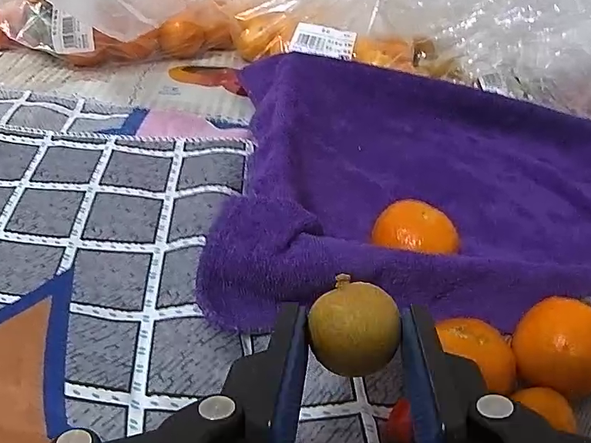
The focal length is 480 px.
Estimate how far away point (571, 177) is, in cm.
35.8
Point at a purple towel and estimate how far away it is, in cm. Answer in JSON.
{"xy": [542, 192], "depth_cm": 32.2}
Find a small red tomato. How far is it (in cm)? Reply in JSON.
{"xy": [397, 428], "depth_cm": 14.6}
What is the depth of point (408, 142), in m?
0.328
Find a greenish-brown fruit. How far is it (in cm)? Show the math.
Pixel: (354, 320)
Edges: (323, 365), (385, 292)
Apparent size = √((385 - 323)² + (365 - 292)²) = 96 px
True size ≈ 2.4 cm
Distance from the camera = focal length × true size / apparent size = 480 × 2.4 / 96 = 12.0 cm
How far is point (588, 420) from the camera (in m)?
0.175
